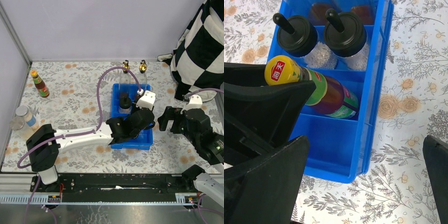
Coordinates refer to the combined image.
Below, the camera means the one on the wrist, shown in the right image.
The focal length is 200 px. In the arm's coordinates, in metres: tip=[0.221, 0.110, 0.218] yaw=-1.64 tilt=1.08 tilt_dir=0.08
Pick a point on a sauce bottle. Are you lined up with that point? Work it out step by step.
Sauce bottle: pixel (326, 95)
Where the gripper would land if lowered straight down: (399, 146)
Offset right in the image ≈ -0.070 m
Offset up in the image ≈ 0.058 m
Image right, in the arm's axes = (cos(yaw), sin(yaw)) = (cos(-1.64), sin(-1.64)) = (-0.069, -0.998)
Image up, in the arm's axes = (-sin(yaw), cos(yaw)) = (0.998, -0.069)
Move = offset right × image right + offset up × image up = -0.070 × (-0.069, -0.998) + 0.058 × (0.998, -0.069) = (0.063, 0.066) m
Goal = tip + move = (0.221, 0.110) + (0.063, 0.066) = (0.284, 0.176) m
Distance to move = √(0.063² + 0.066²) = 0.091 m
Lined up (within 0.02 m)? 0.091 ≥ 0.02, so no
